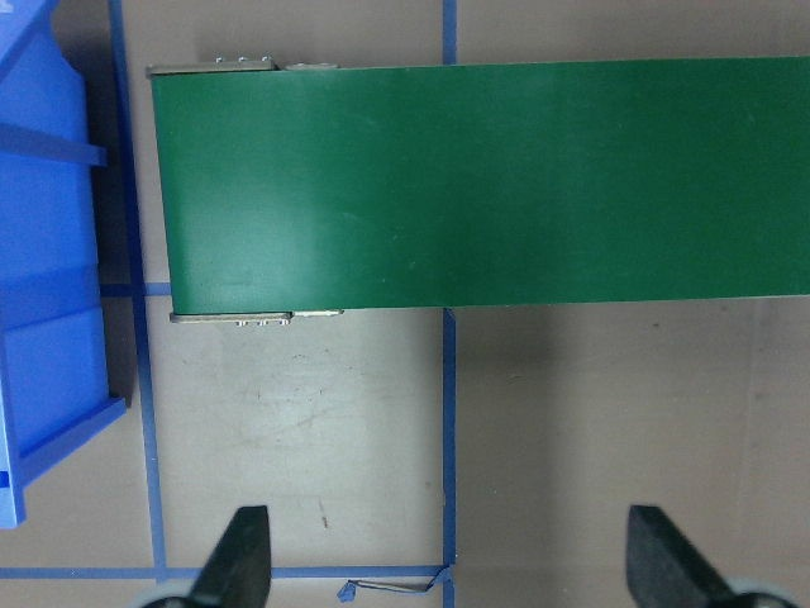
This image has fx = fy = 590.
(1) Left of the end effector or right of it, where's the blue bin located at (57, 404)? Answer in a sentence.
Solution: Measured against the claw, the blue bin lies left.
(2) How far is it, along the gripper's heading, from the fingertips to the blue bin in cm? Round it. Answer in a sentence.
Solution: To be level with the blue bin, the gripper must still advance 22 centimetres.
